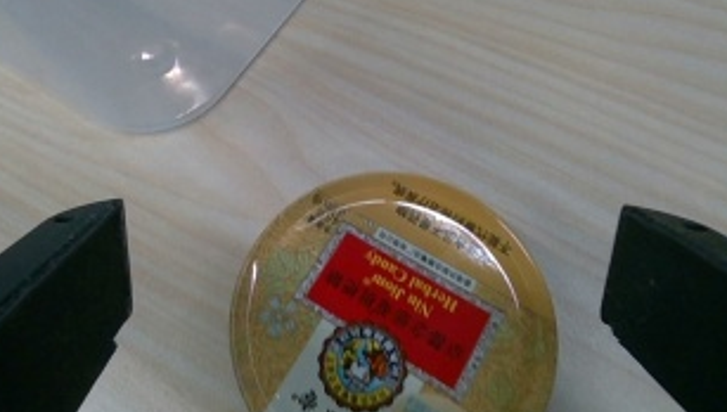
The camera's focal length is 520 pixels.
From this vantage point, how far off is the table at pixel column 581, row 50? (Unit: cm) -> ~16.9 cm
Estimate the distance from the camera to the point at column 716, row 79. (Unit: cm) -> ~16.7 cm
Please determine how far apart the point at column 365, row 117 and the table at pixel column 581, row 50 are. (Unit: cm) -> ~7.3 cm
which one is more distant the point at column 292, row 259 or the point at column 365, row 117 -> the point at column 365, row 117
Compare the depth of the point at column 510, row 332 and the point at column 687, row 34; which is closer to the camera? -> the point at column 510, row 332
